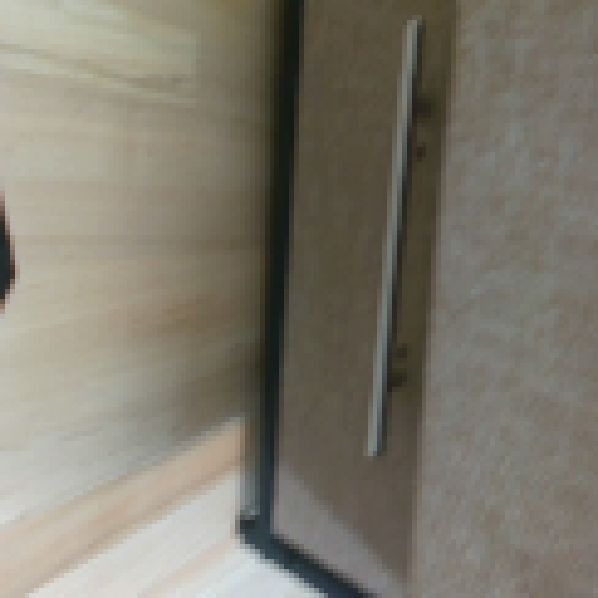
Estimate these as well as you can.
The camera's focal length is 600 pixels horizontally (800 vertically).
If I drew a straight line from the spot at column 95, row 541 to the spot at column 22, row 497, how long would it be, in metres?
0.064
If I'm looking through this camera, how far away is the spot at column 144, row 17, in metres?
0.382
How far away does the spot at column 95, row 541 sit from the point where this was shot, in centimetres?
39.9
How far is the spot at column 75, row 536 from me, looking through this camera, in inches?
15.2
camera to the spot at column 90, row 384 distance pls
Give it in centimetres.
38.1
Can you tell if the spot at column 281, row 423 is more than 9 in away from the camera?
Yes.
